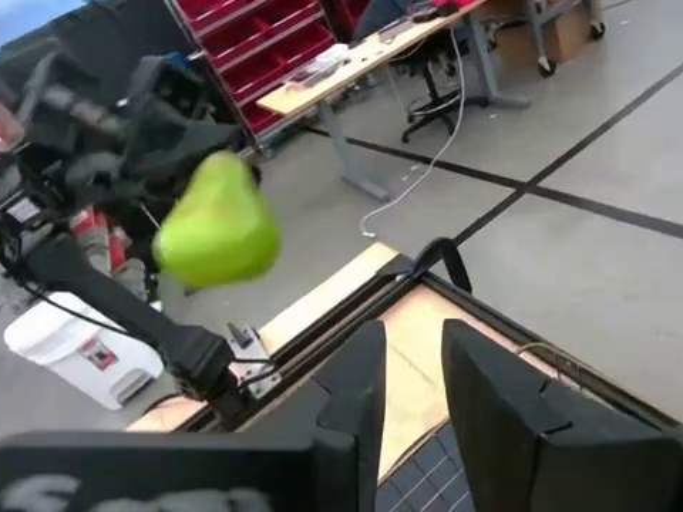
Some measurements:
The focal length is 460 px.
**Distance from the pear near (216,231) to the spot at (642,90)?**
2.97 m

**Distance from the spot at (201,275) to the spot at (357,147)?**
3.52 m

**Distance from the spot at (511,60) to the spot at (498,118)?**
0.76 m

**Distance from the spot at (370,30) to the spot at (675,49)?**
1.89 m

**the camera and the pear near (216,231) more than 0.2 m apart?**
yes

